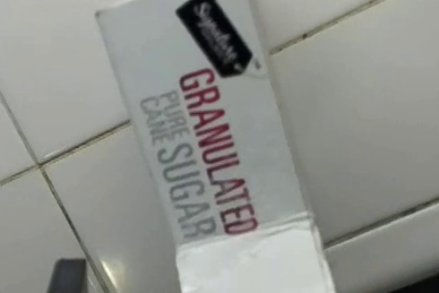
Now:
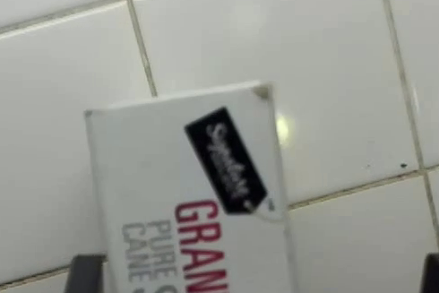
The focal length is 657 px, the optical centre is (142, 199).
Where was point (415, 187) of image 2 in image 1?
out of view
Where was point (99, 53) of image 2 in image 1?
out of view
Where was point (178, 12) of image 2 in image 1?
out of view
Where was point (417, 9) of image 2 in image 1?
out of view
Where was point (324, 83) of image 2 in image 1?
out of view
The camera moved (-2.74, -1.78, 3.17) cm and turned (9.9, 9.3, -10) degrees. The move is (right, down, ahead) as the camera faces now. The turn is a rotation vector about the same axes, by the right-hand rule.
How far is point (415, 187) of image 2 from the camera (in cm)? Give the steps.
Same point in image 1: out of view, so can't triangulate
Depth ≈ 30.5 cm
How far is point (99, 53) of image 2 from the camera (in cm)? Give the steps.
Same point in image 1: out of view, so can't triangulate
Depth ≈ 29.5 cm
